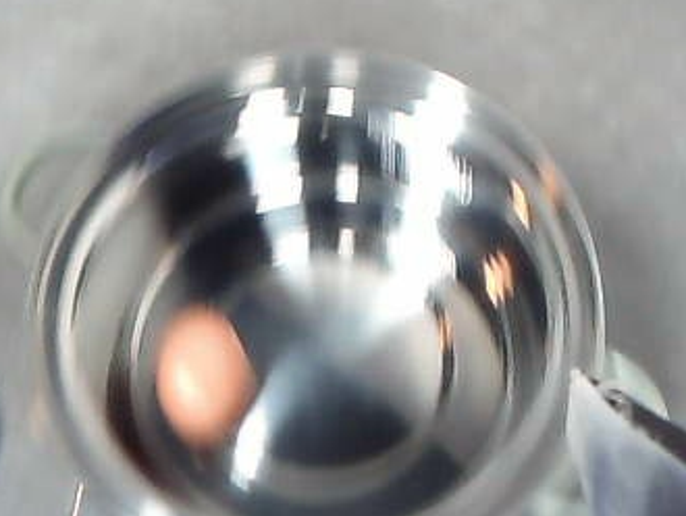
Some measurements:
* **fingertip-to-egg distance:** 0.314 metres
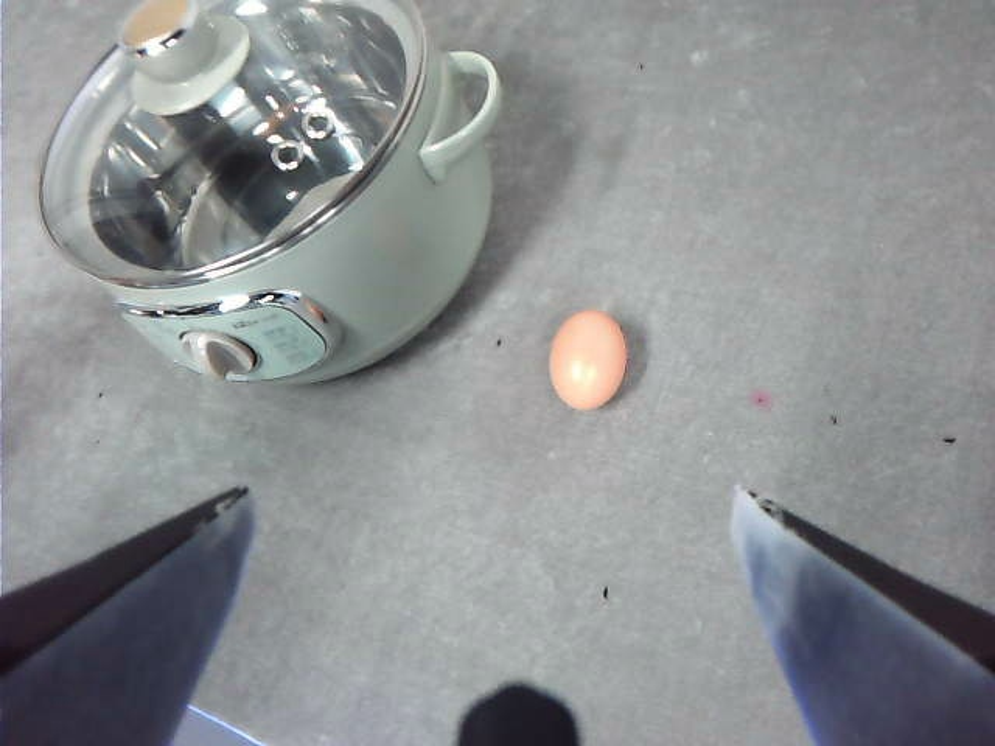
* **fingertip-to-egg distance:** 0.248 metres
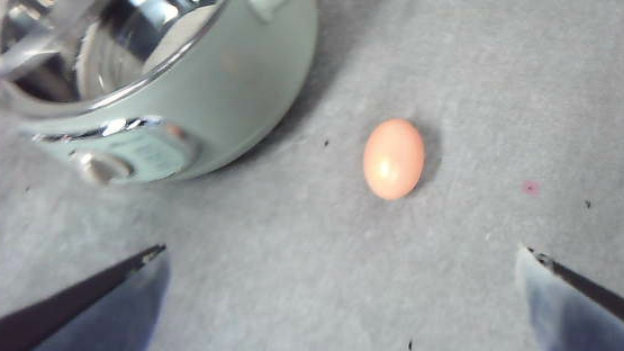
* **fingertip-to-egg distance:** 0.213 metres
